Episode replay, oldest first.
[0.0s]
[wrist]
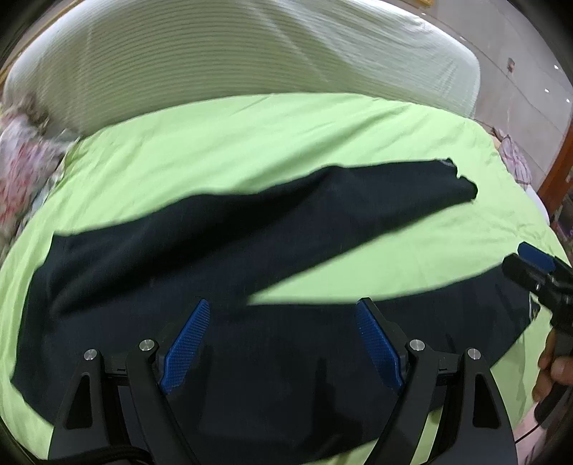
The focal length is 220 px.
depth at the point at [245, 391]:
138 mm
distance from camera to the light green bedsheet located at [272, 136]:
331 mm
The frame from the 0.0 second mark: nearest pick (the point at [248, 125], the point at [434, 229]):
the point at [434, 229]
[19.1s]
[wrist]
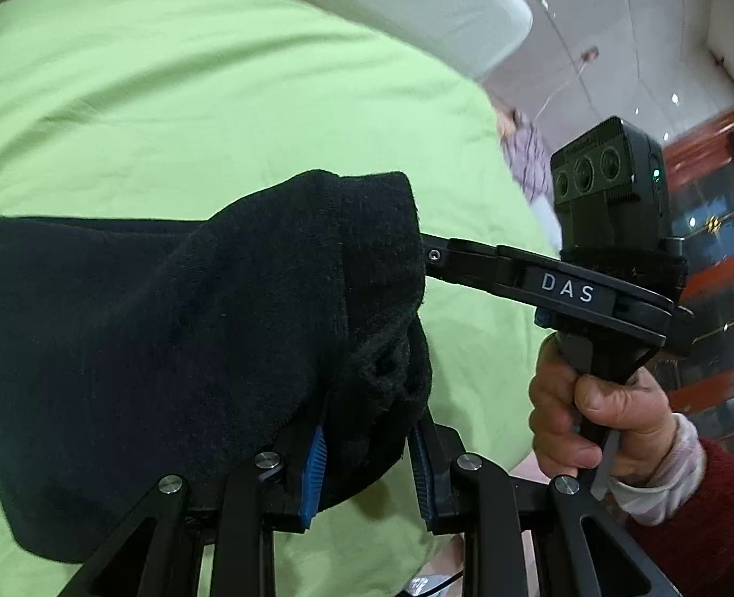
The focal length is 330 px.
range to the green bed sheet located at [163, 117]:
209 mm
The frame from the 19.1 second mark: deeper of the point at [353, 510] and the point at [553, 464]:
the point at [353, 510]
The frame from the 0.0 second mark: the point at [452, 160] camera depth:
308 mm
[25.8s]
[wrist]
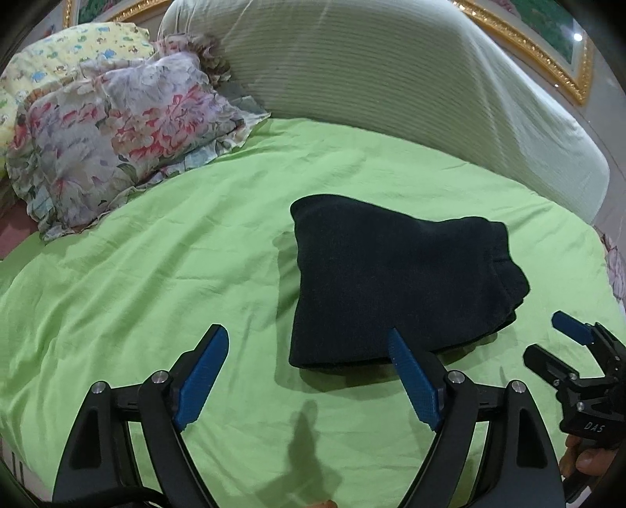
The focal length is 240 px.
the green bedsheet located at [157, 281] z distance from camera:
237 mm
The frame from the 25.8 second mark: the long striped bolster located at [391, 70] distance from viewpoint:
334 mm
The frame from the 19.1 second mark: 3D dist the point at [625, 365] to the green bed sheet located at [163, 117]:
362 mm
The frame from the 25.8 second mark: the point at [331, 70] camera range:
377 mm
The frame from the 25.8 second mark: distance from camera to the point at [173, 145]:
351 mm
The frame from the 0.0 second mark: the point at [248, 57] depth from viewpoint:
314 mm
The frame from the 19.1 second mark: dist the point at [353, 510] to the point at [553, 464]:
157 mm
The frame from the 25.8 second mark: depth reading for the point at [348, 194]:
350 mm
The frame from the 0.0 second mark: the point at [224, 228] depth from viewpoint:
202 mm
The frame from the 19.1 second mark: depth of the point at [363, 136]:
356 mm
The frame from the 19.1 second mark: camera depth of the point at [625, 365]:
115 mm
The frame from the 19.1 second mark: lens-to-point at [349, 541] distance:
204 mm
